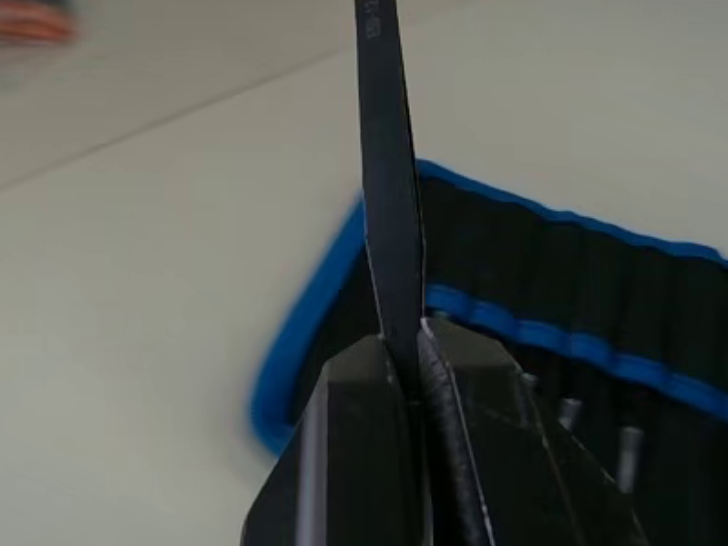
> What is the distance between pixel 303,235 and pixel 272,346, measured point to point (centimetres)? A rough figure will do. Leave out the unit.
5
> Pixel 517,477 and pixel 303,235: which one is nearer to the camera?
pixel 517,477
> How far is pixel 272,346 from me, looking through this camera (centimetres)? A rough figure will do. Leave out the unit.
22
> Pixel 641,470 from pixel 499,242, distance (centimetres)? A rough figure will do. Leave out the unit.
10
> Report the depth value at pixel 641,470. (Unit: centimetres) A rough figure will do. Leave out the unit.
22
